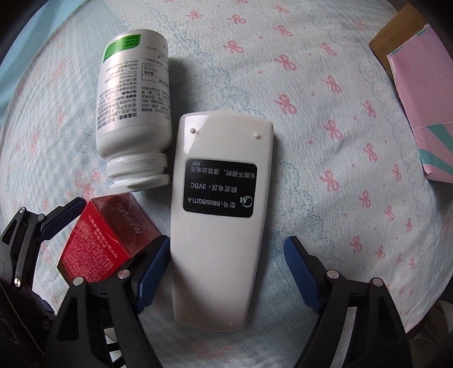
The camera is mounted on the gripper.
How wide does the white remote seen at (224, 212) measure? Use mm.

Edge to edge, the white remote seen at (224, 212) spans 54 mm.

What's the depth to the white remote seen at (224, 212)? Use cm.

The white remote seen at (224, 212) sits 9.5 cm from the camera.

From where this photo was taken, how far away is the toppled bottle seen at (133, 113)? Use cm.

In camera coordinates, the toppled bottle seen at (133, 113) has a depth of 7.0 cm.

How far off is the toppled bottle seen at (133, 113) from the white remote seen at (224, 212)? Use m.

The direct distance between the white remote seen at (224, 212) and the toppled bottle seen at (133, 113) works out to 0.071 m.

